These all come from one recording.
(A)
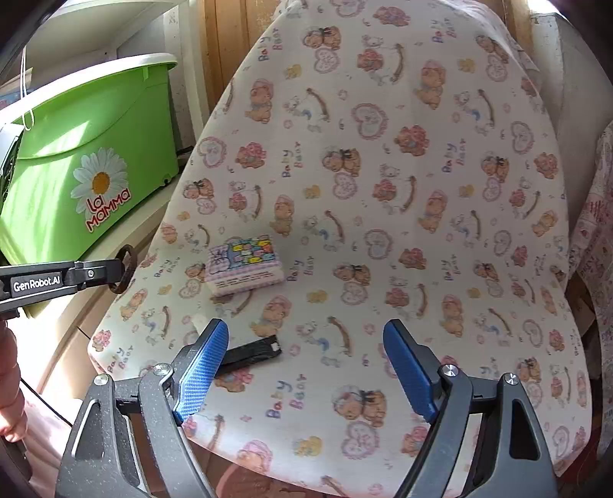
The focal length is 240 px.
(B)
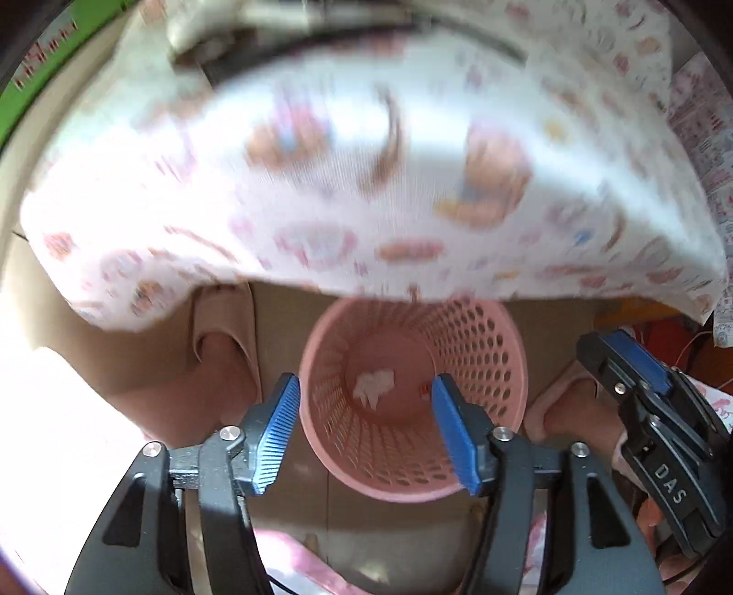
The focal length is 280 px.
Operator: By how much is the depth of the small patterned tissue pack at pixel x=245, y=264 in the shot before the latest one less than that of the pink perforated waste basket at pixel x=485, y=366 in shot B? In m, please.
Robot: 0.122m
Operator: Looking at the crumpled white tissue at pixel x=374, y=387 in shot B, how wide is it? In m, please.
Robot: about 0.070m
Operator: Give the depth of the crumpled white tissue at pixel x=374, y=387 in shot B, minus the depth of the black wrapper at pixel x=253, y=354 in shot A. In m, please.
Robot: 0.288m
